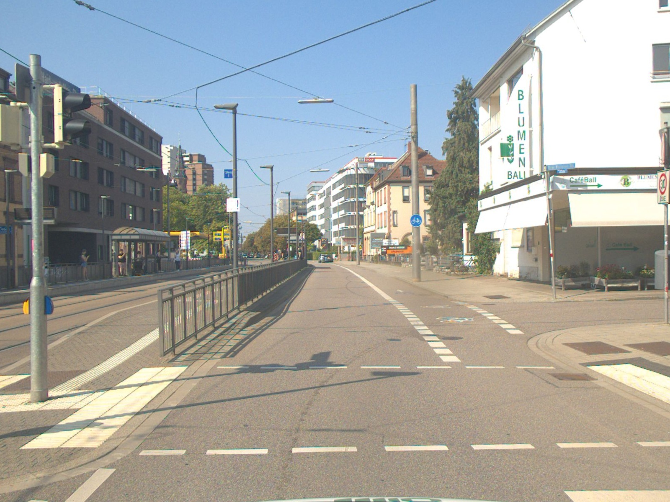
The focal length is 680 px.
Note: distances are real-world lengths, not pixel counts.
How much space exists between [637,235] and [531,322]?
10504mm

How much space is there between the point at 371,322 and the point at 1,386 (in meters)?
9.51

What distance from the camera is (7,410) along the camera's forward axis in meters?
5.34

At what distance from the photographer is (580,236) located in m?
24.0

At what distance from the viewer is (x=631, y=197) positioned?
1996 centimetres

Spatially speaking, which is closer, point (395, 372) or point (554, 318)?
point (395, 372)

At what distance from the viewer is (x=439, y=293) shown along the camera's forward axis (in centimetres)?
2421

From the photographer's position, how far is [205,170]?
59352 millimetres

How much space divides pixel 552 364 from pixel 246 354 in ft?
14.6

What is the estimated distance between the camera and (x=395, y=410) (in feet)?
21.4

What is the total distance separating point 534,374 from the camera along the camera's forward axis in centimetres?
850

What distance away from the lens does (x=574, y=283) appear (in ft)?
72.8

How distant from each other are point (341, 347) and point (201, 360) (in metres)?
2.43

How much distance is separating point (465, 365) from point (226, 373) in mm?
3195

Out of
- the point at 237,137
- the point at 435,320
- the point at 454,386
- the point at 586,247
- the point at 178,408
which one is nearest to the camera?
the point at 178,408

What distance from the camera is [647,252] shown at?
72.7 ft

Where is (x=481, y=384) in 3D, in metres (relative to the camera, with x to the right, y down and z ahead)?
(1.71, 1.49, 7.86)

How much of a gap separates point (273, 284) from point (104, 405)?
18143mm

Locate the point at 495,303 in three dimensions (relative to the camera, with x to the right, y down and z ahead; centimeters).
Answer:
(452, 140, 1898)

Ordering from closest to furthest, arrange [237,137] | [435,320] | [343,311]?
1. [435,320]
2. [237,137]
3. [343,311]

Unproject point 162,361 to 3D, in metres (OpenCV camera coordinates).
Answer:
(-2.36, 1.45, 9.35)
